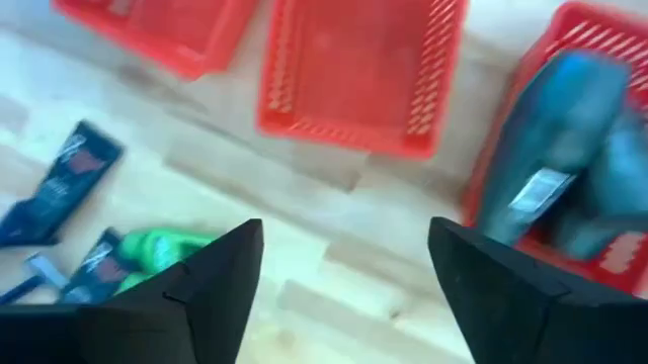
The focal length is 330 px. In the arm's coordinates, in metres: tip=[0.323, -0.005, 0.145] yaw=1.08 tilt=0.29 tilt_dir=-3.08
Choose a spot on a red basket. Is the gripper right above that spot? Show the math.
Red basket: at (597, 61)
Going straight down, the gripper lands at: (366, 183)
Error right in the image ≈ 0.106 m
Error up in the image ≈ 0.068 m
Image right, in the arm's axes = (cos(yaw), sin(yaw)) = (cos(1.08), sin(1.08)) = (0.471, 0.882)
Image up, in the arm's axes = (-sin(yaw), cos(yaw)) = (-0.882, 0.471)
Move = error right · image right + error up · image up = 0.106 · (0.471, 0.882) + 0.068 · (-0.882, 0.471) = (-0.010, 0.126) m
New position = tip + move = (0.323, -0.005) + (-0.010, 0.126) = (0.313, 0.121) m
Length of the move = √((-0.010)² + 0.126²) = 0.126 m
Lined up (within 0.02 m)? 0.126 ≥ 0.02, so no
